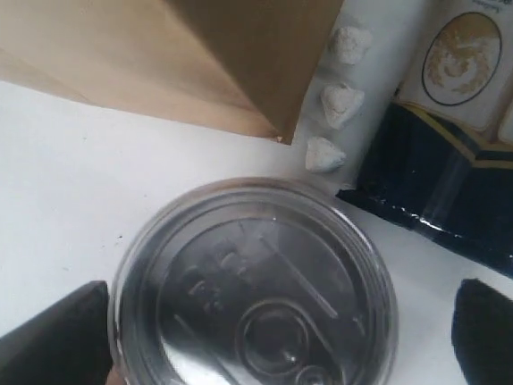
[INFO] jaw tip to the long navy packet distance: 11.9 cm.
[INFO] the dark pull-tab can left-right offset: 0.9 cm to the left.
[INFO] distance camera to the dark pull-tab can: 11.8 cm.
